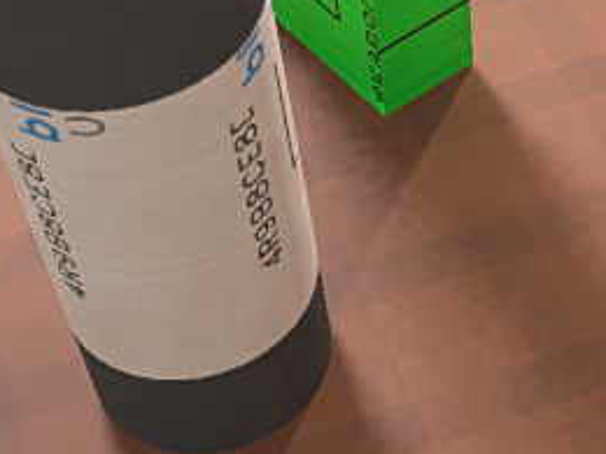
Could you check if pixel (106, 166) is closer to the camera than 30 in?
Yes
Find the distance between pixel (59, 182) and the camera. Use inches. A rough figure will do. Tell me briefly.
16 in from the camera.
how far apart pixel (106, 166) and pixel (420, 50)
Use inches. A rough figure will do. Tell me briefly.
Estimated: 8 in.
